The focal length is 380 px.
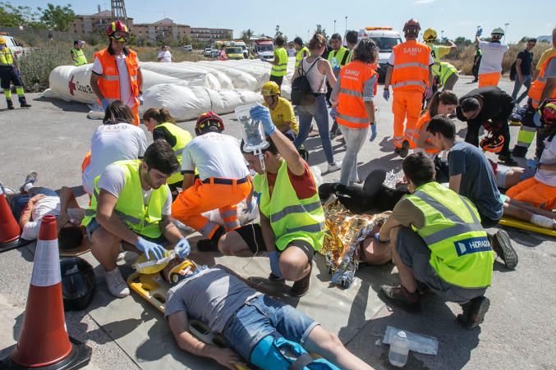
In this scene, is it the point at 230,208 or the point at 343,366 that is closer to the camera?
the point at 343,366

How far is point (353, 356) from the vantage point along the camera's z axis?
2.04 meters

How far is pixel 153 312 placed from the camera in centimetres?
273

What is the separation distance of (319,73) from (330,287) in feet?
11.2

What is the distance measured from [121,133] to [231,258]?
153 centimetres

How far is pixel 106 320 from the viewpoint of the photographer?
8.65ft

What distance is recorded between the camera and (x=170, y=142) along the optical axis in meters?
3.95

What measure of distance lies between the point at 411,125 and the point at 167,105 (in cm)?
499

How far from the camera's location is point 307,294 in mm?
2952

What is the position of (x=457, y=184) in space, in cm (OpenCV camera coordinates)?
(151, -1, 320)

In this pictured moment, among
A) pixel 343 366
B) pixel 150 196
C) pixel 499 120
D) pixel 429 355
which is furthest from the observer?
pixel 499 120

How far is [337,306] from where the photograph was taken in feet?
9.24

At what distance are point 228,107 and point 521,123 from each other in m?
6.03

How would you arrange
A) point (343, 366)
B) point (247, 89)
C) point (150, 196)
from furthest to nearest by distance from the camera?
point (247, 89) > point (150, 196) > point (343, 366)

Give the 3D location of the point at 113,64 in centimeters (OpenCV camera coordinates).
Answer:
(-215, -158, 498)

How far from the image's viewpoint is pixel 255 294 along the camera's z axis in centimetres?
237

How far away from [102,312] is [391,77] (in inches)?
198

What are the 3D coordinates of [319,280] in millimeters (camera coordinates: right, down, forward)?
(345, 784, 3143)

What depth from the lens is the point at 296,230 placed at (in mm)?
2844

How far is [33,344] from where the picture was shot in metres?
2.05

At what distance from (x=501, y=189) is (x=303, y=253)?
3193mm

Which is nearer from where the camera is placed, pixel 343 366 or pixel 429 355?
pixel 343 366
